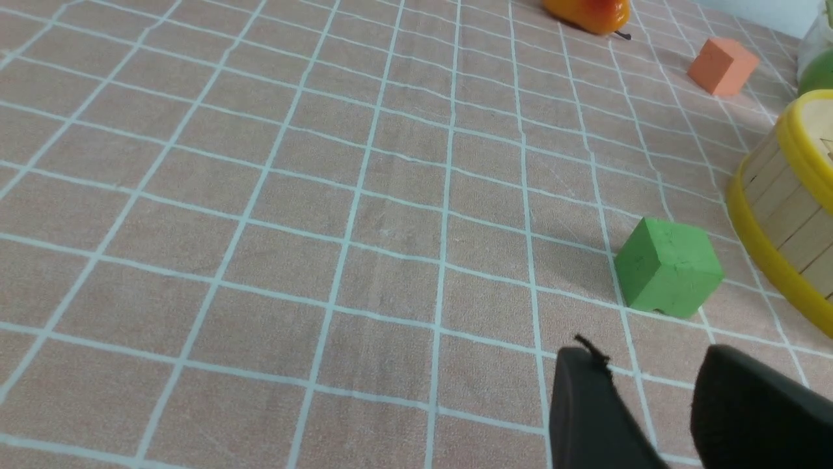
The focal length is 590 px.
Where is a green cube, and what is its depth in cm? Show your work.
Pixel: (666, 268)
Edge pixels: (661, 313), (677, 223)
Apparent size = sqrt((677 - 661)^2 + (313 - 223)^2) = 91 px
Real size: about 4.4 cm
Distance from the camera = focal length * real size / apparent size = 590 * 4.4 / 91 = 28.5 cm
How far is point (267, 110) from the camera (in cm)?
32.6
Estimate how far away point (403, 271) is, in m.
0.265
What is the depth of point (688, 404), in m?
0.114
